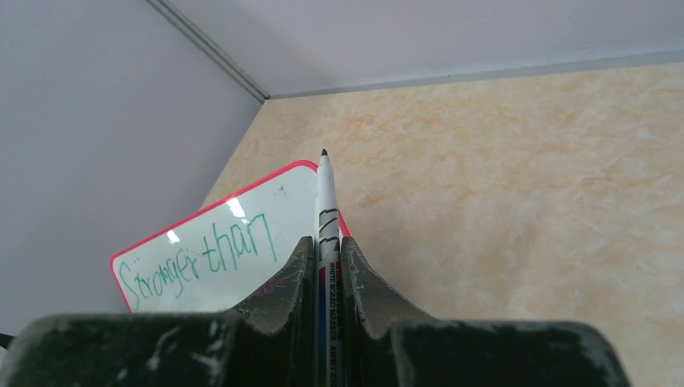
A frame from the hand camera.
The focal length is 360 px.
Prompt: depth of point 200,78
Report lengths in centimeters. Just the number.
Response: 98.9

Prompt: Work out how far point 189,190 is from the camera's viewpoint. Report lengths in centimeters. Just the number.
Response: 101.0

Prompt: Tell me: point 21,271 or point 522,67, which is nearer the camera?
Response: point 522,67

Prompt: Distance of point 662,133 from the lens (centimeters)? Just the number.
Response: 40.2

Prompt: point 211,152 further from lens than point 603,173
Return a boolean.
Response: True

